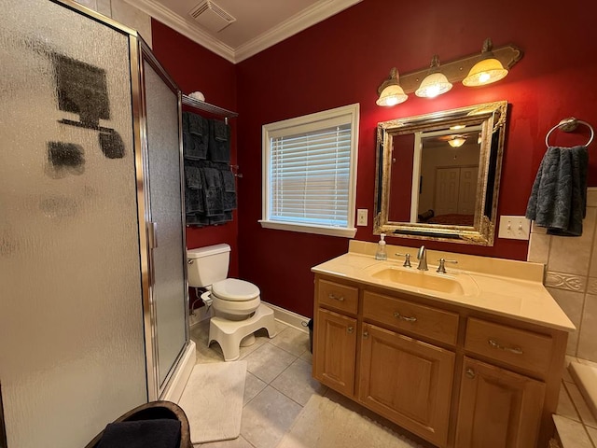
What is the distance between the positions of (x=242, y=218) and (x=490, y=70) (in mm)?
2189

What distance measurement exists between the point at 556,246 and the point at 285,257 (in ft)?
5.84

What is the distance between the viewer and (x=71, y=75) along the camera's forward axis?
2.99 feet

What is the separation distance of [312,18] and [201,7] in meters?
0.84

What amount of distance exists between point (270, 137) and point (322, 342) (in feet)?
5.84

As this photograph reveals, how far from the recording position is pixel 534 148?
4.01 feet

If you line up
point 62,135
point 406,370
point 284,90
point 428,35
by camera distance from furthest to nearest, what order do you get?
point 284,90 > point 428,35 > point 406,370 > point 62,135

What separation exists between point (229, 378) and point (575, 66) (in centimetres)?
259

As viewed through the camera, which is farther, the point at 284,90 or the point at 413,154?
the point at 284,90

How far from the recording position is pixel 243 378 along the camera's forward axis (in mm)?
1671

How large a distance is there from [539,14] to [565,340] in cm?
148

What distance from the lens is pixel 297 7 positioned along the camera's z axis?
183 centimetres

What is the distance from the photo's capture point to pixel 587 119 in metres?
1.11

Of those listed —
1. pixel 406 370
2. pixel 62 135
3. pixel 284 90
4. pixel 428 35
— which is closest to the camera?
pixel 62 135

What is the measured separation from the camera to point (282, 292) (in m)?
2.34

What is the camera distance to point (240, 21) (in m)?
1.97

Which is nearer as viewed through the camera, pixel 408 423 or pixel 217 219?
pixel 408 423

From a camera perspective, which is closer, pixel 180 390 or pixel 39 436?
pixel 39 436

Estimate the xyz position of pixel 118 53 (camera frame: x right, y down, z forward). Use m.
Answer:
(-0.77, -0.73, 1.03)

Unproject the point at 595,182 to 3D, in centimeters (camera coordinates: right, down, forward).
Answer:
(136, -19, 110)

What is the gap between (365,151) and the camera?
1750 mm

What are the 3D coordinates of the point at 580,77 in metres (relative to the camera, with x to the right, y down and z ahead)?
(1.31, -0.68, 1.11)

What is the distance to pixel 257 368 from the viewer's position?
1767mm
